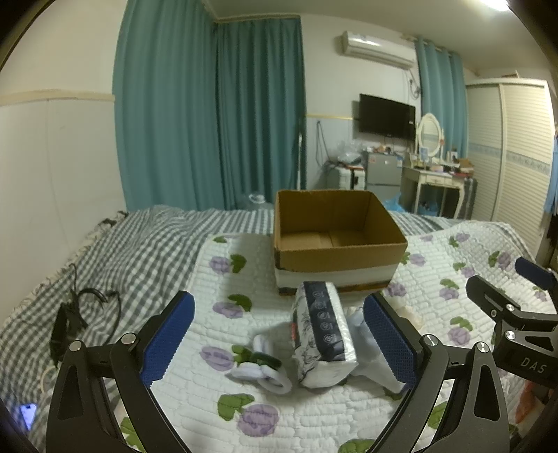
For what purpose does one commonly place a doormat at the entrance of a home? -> A doormat is commonly used for wiping dirt and moisture from one's shoes before entering.
Is the gap between the camera and the spot at column 323, row 336 smaller than 40 cm? Yes or no? -> yes
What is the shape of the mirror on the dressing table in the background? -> The mirror is oval.
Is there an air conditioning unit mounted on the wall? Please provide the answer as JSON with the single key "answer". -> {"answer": "yes"}
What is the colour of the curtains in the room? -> The curtains are teal.
